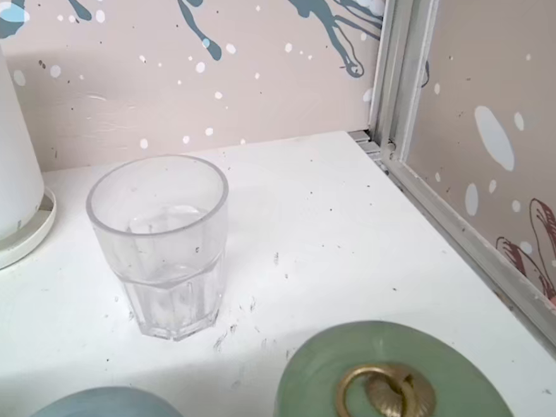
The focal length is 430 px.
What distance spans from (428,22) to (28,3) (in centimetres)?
41.7

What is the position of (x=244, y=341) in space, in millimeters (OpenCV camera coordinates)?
(-23, 81, 271)

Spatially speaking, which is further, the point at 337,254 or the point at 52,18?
the point at 52,18

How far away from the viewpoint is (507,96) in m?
0.412

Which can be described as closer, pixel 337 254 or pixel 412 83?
pixel 337 254

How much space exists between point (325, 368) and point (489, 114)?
0.356 meters

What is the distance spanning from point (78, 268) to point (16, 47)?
0.255 metres

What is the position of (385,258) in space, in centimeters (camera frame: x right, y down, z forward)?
(8.1, 3.7, 34.4)

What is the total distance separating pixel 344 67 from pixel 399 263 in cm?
29.2

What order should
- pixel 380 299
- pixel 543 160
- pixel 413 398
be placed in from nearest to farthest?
pixel 413 398 < pixel 380 299 < pixel 543 160

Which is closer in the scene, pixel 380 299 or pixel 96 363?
pixel 96 363

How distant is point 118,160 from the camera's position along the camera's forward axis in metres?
0.500

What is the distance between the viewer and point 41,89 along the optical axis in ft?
1.458

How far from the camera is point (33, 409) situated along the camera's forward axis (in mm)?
222

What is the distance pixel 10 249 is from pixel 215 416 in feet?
0.686

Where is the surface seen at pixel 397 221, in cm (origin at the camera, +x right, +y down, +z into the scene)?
(9.9, 1.2, 38.4)

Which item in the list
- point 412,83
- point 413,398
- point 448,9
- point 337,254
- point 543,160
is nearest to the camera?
point 413,398

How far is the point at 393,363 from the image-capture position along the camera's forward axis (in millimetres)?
154

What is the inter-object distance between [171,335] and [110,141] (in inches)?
11.80

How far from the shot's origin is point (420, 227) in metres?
0.379

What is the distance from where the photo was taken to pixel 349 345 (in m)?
0.165

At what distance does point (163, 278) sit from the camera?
0.234 metres

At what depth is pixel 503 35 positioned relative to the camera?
0.408 metres
